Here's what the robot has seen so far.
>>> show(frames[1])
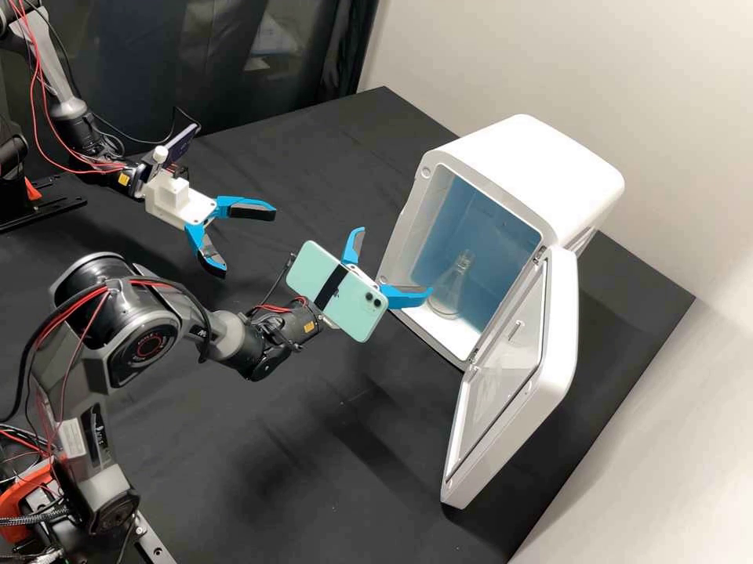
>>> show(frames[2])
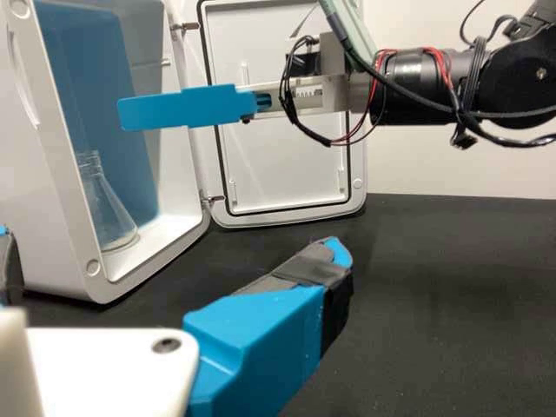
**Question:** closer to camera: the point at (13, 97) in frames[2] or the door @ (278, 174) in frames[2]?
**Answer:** The point at (13, 97) in frames[2]

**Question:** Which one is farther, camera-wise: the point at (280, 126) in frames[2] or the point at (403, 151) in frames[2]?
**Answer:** The point at (403, 151) in frames[2]

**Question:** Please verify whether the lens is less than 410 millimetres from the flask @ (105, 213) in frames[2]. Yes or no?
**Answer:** No

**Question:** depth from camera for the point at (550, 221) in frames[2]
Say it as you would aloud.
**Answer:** Five hundred seventy-eight millimetres

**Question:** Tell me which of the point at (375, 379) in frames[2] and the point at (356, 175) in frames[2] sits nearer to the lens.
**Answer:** The point at (375, 379) in frames[2]

